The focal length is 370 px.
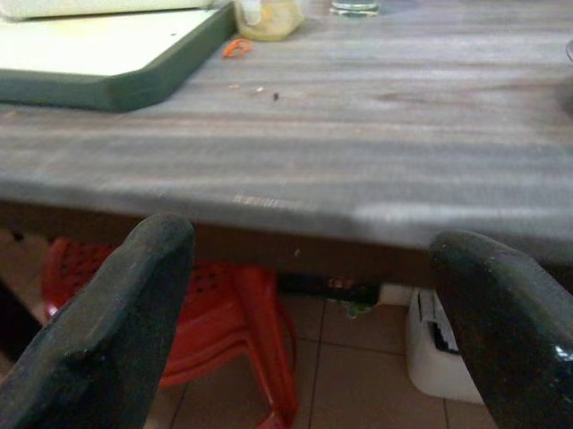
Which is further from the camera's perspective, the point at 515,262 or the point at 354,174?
the point at 354,174

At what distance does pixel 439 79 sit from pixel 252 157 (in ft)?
0.50

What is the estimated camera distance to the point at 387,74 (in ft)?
0.85

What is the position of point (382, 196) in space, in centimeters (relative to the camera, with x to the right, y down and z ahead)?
(4.0, -0.7, 15.9)

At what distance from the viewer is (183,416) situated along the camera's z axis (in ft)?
2.55

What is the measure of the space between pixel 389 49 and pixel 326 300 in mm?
768

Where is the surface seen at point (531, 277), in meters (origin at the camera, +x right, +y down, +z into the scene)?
(0.046, 0.012, 0.070)

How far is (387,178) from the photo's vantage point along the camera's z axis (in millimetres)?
168

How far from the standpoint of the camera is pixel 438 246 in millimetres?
97

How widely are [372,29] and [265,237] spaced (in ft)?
0.89

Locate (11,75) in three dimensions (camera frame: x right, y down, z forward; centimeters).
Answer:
(-16.8, -8.3, 21.8)

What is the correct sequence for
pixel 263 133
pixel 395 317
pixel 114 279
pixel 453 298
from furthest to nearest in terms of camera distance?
pixel 395 317 > pixel 263 133 > pixel 453 298 > pixel 114 279

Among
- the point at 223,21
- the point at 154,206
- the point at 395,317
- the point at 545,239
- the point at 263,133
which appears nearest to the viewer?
the point at 545,239

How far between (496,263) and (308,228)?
0.08 meters

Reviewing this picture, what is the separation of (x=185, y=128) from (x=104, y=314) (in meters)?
0.17

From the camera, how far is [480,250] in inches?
3.24

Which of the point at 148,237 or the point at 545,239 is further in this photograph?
the point at 545,239

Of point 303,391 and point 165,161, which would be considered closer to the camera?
point 165,161

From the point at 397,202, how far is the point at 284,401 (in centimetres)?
62.9

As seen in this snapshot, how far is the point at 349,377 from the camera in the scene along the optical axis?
2.703ft

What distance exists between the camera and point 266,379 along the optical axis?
1.924ft

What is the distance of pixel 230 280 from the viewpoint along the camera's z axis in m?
0.46

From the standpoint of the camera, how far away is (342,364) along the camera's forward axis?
84.5 cm
